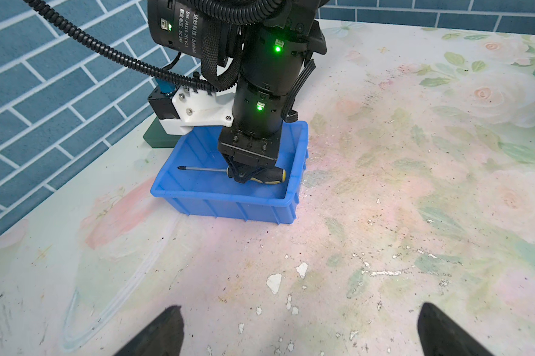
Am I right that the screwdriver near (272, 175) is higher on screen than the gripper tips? yes
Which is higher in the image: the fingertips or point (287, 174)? point (287, 174)
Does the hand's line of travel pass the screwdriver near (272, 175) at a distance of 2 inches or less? no
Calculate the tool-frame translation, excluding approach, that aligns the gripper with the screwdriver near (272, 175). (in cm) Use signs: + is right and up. [-3.6, -7.2]
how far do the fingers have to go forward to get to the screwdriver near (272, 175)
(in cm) 23.5
